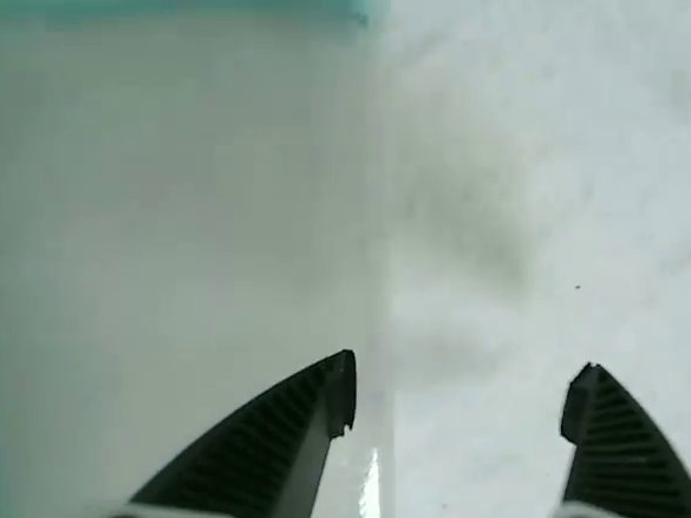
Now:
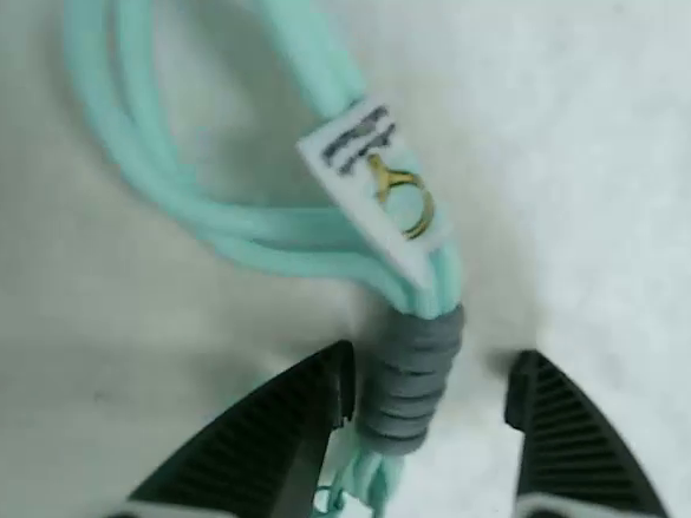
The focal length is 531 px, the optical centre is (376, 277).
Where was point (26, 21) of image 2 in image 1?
out of view
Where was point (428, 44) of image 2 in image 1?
out of view
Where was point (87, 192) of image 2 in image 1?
out of view
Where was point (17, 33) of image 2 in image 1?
out of view
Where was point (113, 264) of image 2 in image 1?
out of view
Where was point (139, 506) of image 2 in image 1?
on the gripper
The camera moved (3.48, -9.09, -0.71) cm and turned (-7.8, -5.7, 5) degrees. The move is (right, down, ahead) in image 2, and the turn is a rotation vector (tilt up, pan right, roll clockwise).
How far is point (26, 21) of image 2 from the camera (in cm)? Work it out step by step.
Match in image 1: out of view, so can't triangulate
Depth ≈ 10.4 cm
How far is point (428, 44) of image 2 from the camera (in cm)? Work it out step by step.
Match in image 1: out of view, so can't triangulate
Depth ≈ 10.8 cm
